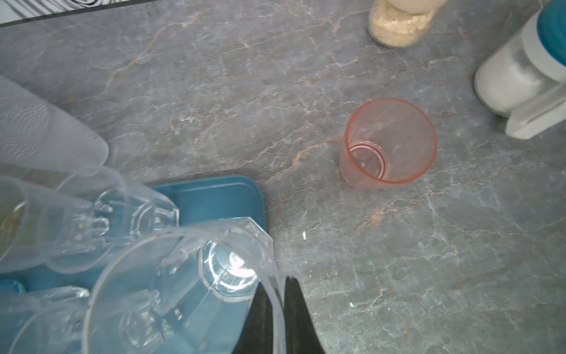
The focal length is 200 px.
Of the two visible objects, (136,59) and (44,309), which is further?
(136,59)

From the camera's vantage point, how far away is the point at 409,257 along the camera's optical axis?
0.709ft

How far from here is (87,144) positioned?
0.838 feet

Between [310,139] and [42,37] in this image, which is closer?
[310,139]

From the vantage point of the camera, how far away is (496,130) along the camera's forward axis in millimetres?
235

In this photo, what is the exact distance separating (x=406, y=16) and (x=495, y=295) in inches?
11.73

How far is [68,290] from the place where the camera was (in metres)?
0.23

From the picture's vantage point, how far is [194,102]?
292 mm

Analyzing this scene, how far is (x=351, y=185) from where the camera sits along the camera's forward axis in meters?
0.24

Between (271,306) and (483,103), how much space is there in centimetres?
33.0

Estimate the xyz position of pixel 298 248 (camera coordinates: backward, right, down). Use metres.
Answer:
(-0.230, 0.025, 0.080)

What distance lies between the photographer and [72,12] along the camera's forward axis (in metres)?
0.39

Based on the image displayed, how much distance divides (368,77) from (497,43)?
16.7 cm

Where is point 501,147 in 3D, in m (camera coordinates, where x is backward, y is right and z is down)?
(-0.230, 0.261, -0.030)

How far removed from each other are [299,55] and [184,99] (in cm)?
18.0

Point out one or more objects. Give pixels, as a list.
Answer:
- pink glass [386,143]
- clear faceted glass [183,276]

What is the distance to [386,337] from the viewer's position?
0.20 metres

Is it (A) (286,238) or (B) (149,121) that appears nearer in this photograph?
(A) (286,238)
